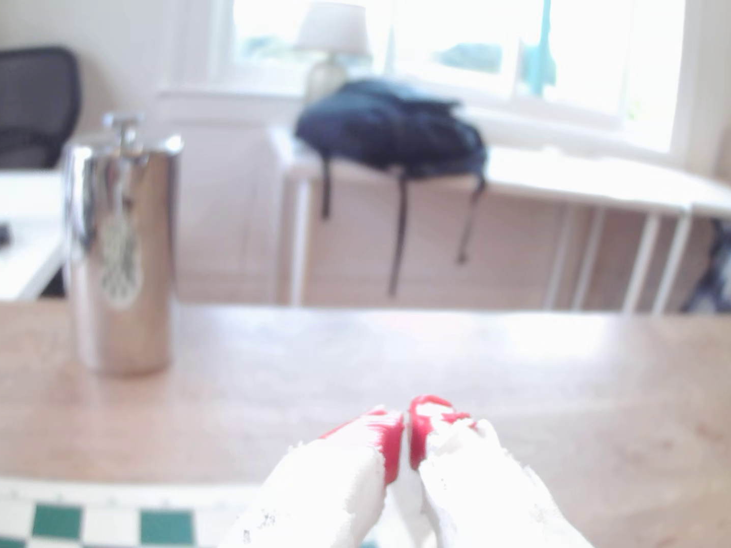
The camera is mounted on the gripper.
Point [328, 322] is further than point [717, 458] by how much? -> 6.6 inches.
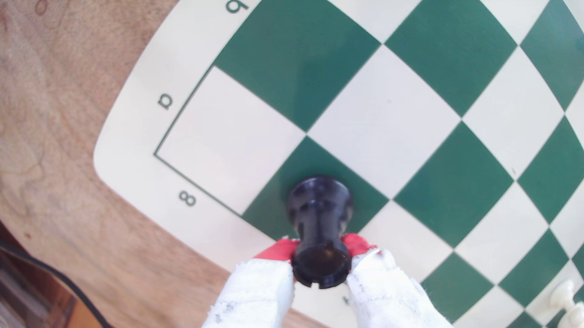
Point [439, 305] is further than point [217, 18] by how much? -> 1.7 inches.
